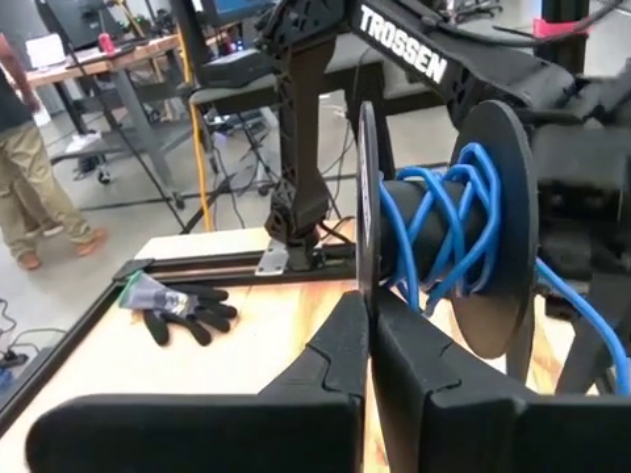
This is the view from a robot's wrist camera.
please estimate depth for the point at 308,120 approximately 50.6 centimetres
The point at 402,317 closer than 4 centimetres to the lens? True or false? false
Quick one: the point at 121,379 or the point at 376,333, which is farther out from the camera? the point at 121,379
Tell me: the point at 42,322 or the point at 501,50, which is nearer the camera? the point at 501,50
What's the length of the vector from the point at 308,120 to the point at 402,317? approximately 44.8 centimetres
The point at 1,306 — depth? approximately 227.2 centimetres
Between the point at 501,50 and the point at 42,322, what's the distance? approximately 234.2 centimetres
